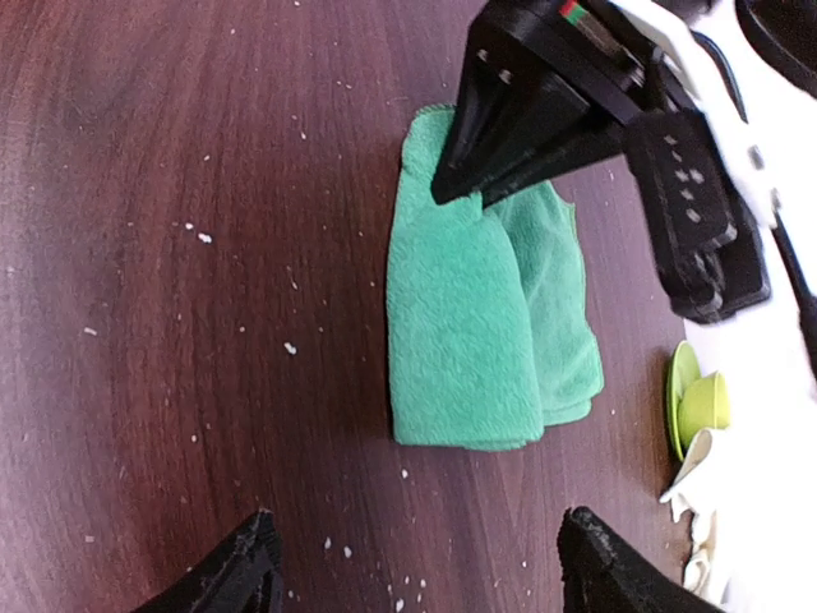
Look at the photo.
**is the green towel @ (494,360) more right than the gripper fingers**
Yes.

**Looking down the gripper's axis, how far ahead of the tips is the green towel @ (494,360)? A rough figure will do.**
6 centimetres.

